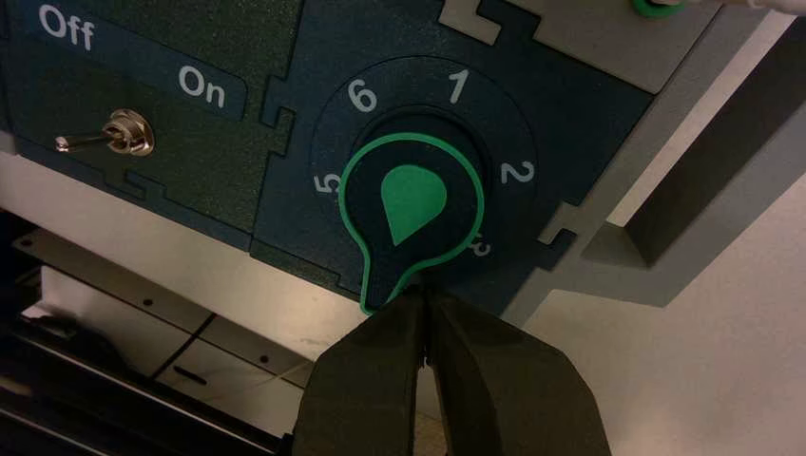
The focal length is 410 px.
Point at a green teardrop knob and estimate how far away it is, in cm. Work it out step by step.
Location: (411, 210)
Edges: (347, 230), (483, 199)
Apparent size = √((483 - 347)² + (230 - 199)²) = 139 px
Actual size ≈ 4.0 cm
Distance from the camera = focal length · actual size / apparent size = 410 · 4.0 / 139 = 11.8 cm
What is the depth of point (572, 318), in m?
0.254
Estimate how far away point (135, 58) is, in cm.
12.9
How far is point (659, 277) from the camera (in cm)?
13.5
